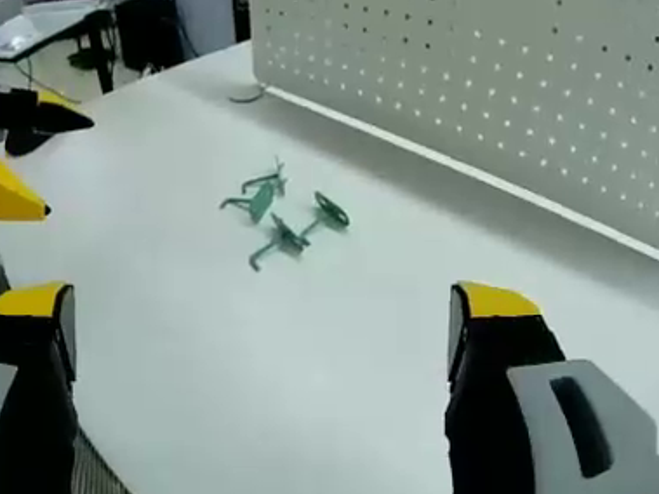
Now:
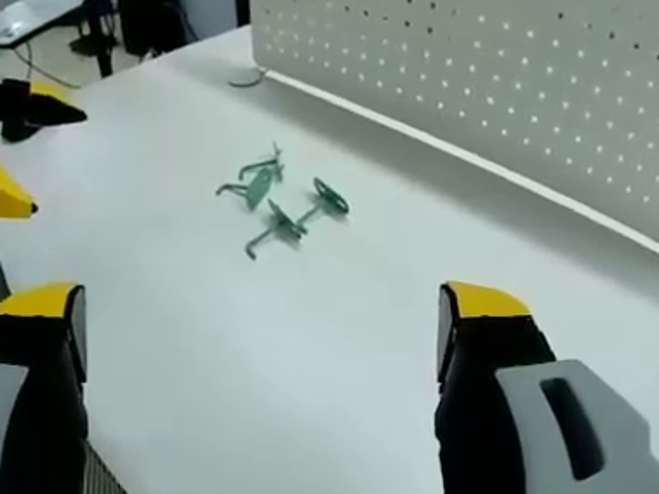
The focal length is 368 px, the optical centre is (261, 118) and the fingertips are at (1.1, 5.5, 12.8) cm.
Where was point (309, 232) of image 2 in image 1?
[311, 244]
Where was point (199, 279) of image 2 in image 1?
[203, 289]
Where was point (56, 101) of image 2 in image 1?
[65, 109]
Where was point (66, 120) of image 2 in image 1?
[75, 128]
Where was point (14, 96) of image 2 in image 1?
[24, 104]
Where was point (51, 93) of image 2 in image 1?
[58, 102]
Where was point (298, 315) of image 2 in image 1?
[301, 324]
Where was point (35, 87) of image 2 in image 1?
[42, 96]
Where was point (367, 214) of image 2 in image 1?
[368, 227]
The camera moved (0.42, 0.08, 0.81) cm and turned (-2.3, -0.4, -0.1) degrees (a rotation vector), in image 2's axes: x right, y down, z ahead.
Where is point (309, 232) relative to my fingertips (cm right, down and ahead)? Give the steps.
In image 1: (311, 244)
Lens distortion: small
With the camera's turn undone = (311, 244) rotated by (2.3, 0.4, 0.1) degrees = (313, 228)
Parallax in x = 313 - 309 = 4 px, too small to triangulate
Estimated depth ≈ 29.1 cm
Right of the camera ≈ 3.9 cm
Down from the camera ≈ 9.3 cm
From the fingertips = (right, down, depth) - fingertips = (3.9, 9.3, 29.1) - (1.1, 5.5, 12.8) = (2.8, 3.8, 16.3) cm
Would closing now pinch that exact spot? no
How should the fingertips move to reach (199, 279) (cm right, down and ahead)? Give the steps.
In image 1: (203, 289)
Lens distortion: too large to triangulate
Estimated depth ≈ 25.5 cm
Right of the camera ≈ -4.7 cm
Down from the camera ≈ 12.0 cm
From the fingertips = (right, down, depth) - fingertips = (-4.7, 12.0, 25.5) - (1.1, 5.5, 12.8) = (-5.8, 6.5, 12.7) cm
Would closing now pinch that exact spot? no
